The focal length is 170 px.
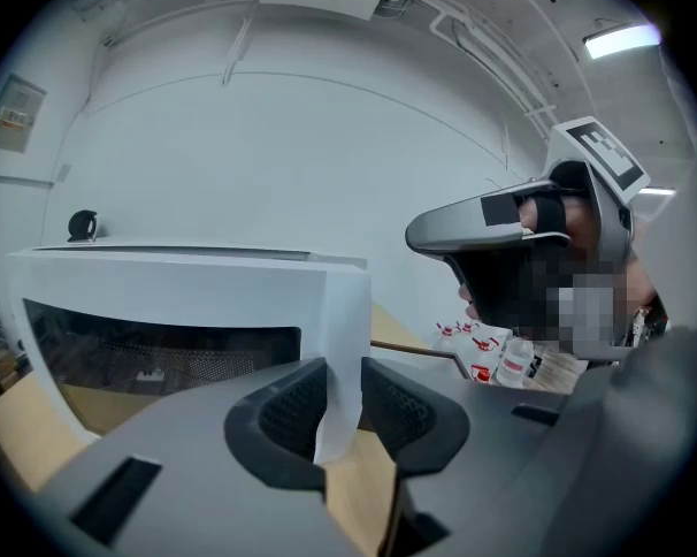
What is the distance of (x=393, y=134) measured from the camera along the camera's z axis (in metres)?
1.029

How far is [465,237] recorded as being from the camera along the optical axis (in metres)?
0.096

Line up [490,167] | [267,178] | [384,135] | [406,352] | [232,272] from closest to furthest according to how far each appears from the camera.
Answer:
[232,272]
[406,352]
[267,178]
[384,135]
[490,167]

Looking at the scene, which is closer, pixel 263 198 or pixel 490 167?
pixel 263 198

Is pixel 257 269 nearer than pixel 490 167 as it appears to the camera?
Yes

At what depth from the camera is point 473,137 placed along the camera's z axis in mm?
1218

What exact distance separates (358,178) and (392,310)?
38.08 inches

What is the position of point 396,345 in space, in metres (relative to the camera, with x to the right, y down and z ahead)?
(0.096, 0.136, 0.333)

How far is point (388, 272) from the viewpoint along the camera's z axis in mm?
1226

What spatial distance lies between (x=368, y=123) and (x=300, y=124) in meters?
0.469

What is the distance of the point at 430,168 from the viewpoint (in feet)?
3.811

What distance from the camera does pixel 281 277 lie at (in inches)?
3.62

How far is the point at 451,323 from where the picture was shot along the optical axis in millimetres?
1520

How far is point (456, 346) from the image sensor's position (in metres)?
1.220

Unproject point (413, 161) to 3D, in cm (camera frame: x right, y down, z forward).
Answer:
(49.0, -87.0, 111.3)

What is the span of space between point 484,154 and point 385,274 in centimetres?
168.2

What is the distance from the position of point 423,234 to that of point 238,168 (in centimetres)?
117.9

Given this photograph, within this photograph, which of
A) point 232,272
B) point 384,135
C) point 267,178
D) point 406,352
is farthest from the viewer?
point 384,135

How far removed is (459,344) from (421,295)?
0.508 meters

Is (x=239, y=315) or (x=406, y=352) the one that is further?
(x=406, y=352)

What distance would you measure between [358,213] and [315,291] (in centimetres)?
108.2

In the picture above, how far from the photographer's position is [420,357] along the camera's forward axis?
1.029ft

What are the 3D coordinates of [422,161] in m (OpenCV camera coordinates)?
(0.576, -0.895, 1.132)
